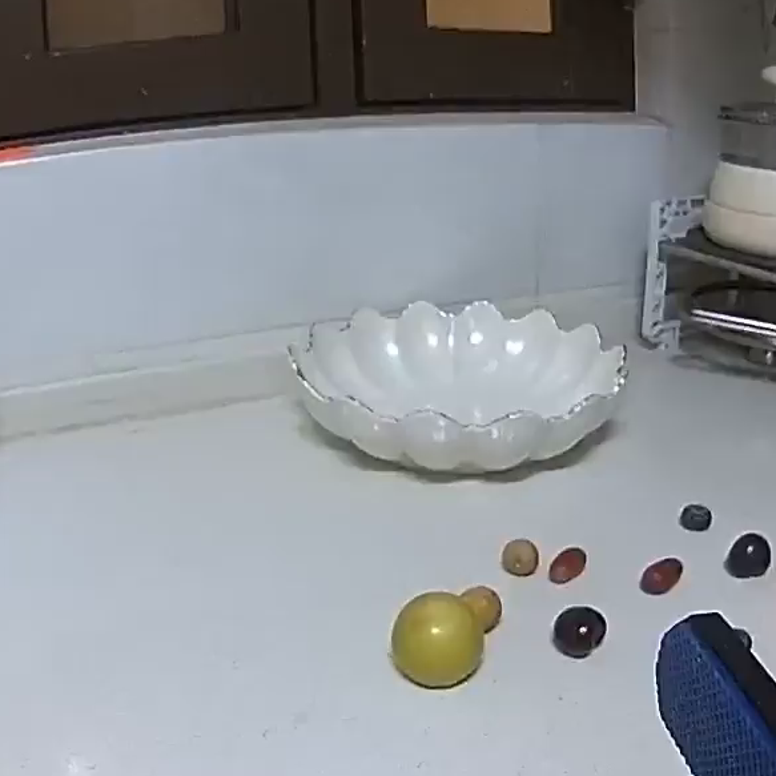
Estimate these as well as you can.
true width of the yellow-green fruit near column 435, row 643: 4.6 centimeters
camera depth of the yellow-green fruit near column 435, row 643: 39.4 centimeters
the scalloped white bowl camera depth: 76.1 centimeters
